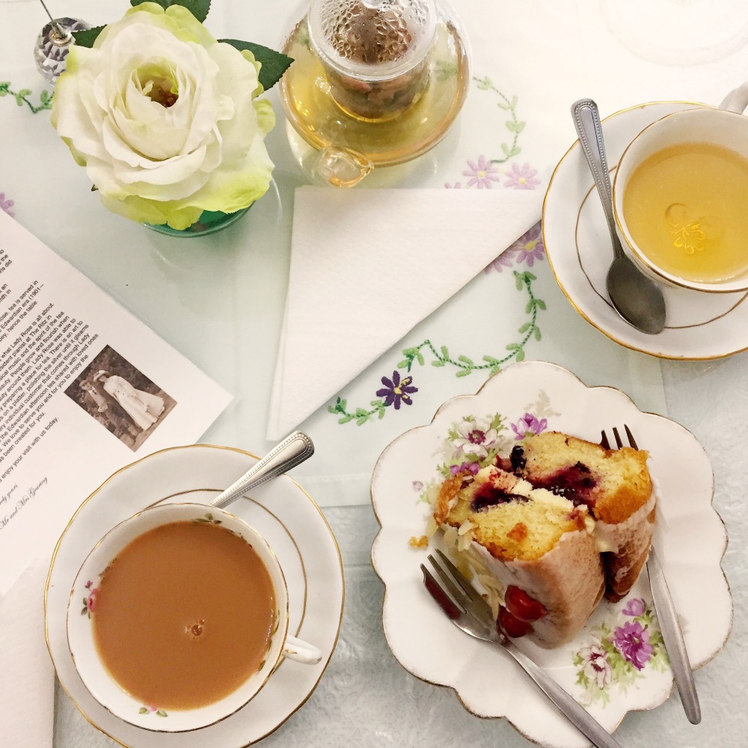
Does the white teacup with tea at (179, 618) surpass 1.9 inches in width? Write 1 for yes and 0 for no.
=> 1
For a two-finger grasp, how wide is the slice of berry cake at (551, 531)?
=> 3.9 inches.
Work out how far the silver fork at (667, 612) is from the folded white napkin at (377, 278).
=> 8.8 inches.
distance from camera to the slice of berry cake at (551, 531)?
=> 20.1 inches.
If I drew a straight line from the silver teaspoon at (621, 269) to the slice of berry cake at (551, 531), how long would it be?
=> 5.6 inches.
